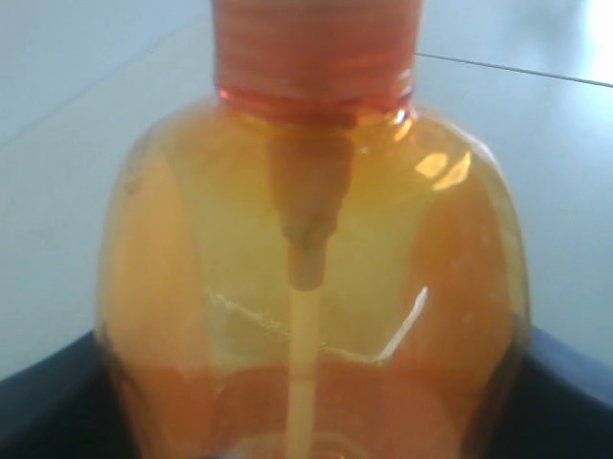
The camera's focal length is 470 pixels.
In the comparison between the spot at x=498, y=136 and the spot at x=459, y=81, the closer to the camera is the spot at x=498, y=136.
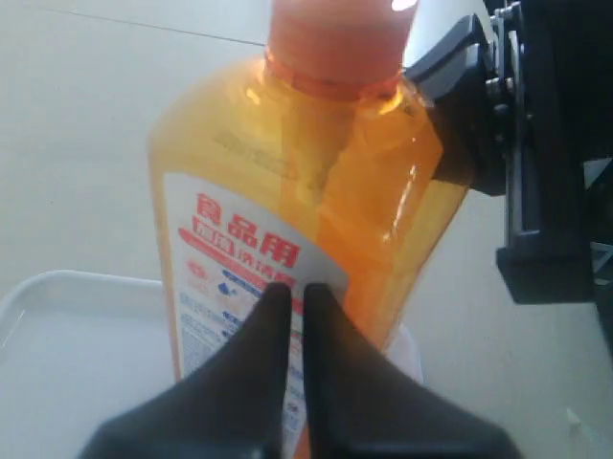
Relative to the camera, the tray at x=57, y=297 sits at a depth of 31 centimeters.
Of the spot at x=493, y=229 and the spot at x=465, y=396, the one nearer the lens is the spot at x=465, y=396.
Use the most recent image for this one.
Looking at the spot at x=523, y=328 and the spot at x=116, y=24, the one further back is the spot at x=116, y=24.
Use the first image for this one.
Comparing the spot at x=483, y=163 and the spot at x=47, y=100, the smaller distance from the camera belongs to the spot at x=483, y=163.
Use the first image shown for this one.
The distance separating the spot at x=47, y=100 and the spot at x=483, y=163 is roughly 45 centimeters.
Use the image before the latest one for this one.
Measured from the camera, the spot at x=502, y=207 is 35 centimeters away.
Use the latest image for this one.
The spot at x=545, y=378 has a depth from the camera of 30 centimeters.
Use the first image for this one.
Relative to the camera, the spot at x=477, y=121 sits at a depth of 44 centimeters.
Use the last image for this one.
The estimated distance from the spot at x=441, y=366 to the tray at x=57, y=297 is 25 centimeters.
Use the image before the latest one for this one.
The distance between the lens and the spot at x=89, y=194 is 41 centimeters.
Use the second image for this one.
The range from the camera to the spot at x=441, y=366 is 30 centimeters.
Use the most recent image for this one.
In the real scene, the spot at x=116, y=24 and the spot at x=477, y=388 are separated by 53 centimeters, point to point.
